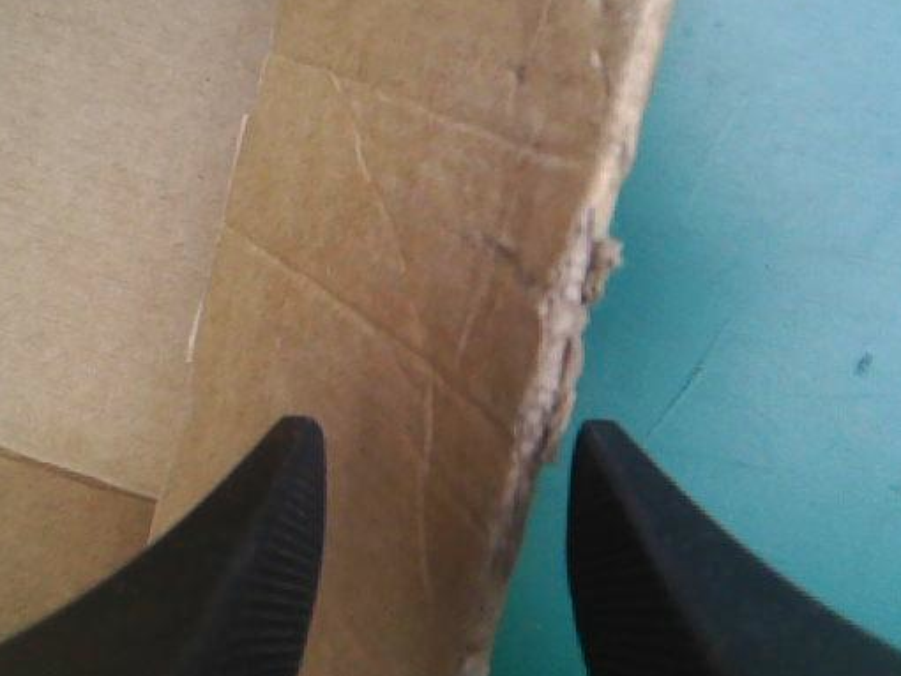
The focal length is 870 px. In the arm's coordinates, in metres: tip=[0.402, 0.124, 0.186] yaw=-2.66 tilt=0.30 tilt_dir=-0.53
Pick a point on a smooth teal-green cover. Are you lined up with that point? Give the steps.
Smooth teal-green cover: at (797, 332)
Where the gripper would land: (504, 338)
Offset right in the picture ~ 0.070 m
Offset up in the picture ~ 0.005 m
Picture right, in the arm's axes = (cos(yaw), sin(yaw)) = (cos(-2.66), sin(-2.66)) = (-0.886, -0.463)
Picture up, in the arm's axes = (-sin(yaw), cos(yaw)) = (0.463, -0.886)
Move = offset right * picture right + offset up * picture up = 0.070 * (-0.886, -0.463) + 0.005 * (0.463, -0.886) = (-0.060, -0.037) m
New position = tip + move = (0.402, 0.124) + (-0.060, -0.037) = (0.342, 0.087) m
Distance to move = sqrt((-0.060)**2 + (-0.037)**2) = 0.070 m
Lined up (within 0.02 m)? 0.070 >= 0.02, so no
